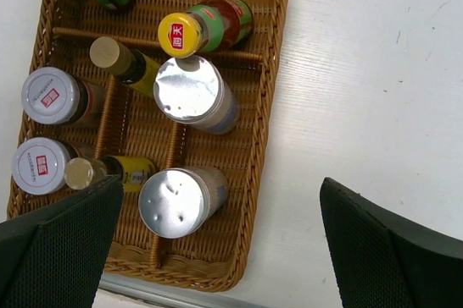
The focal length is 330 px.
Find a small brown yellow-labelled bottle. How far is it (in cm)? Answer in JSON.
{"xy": [129, 65], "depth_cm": 30.6}
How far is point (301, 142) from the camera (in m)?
0.421
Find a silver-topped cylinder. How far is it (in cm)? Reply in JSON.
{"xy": [180, 197], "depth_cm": 27.5}
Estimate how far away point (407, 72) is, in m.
0.408
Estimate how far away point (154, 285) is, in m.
0.438
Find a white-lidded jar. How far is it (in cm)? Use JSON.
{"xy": [41, 159], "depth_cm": 35.0}
